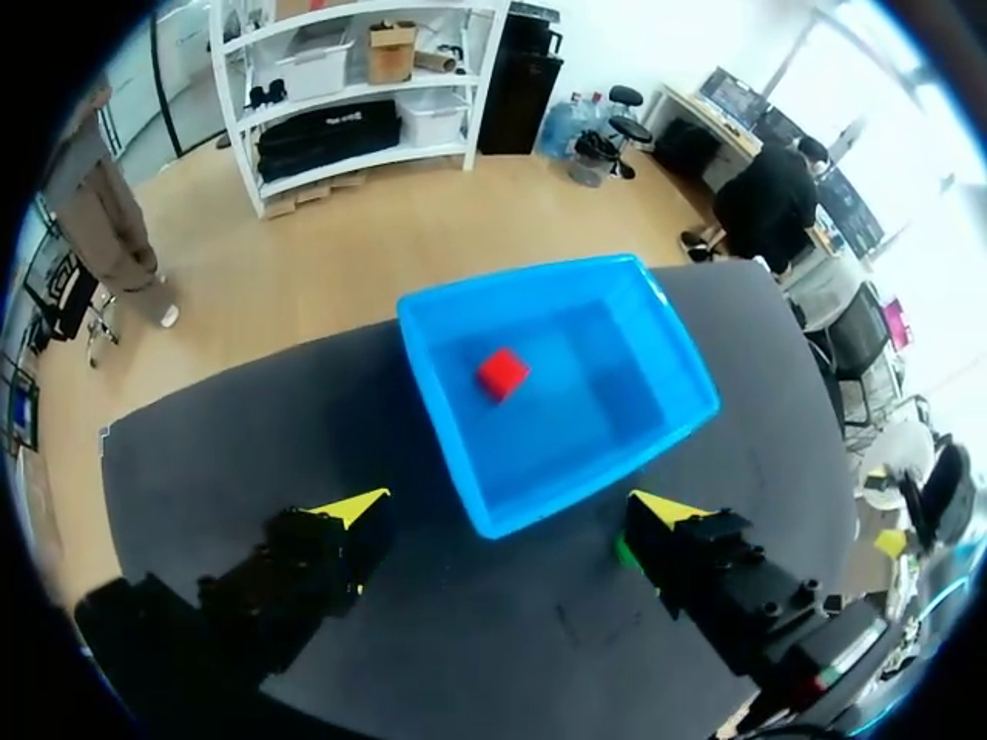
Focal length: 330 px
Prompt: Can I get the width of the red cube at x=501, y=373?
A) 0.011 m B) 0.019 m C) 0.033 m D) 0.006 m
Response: C

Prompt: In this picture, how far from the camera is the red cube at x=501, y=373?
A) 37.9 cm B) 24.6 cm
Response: B

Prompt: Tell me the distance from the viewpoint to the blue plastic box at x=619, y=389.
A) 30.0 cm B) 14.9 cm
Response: A

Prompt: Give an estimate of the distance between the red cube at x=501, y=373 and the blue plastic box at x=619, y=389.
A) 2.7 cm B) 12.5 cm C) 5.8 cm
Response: B

